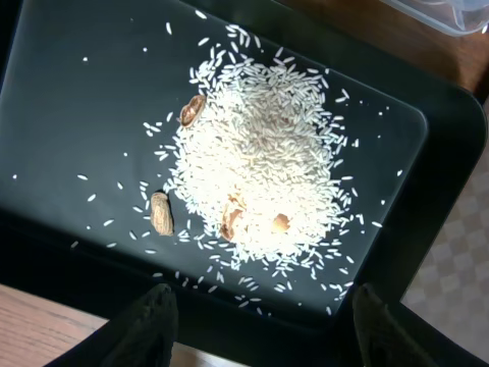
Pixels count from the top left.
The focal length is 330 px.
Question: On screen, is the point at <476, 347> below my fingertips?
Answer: yes

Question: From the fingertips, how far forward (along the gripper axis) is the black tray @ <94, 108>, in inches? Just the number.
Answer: 5

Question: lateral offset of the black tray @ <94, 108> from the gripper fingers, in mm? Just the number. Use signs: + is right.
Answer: -100

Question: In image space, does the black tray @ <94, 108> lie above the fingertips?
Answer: yes

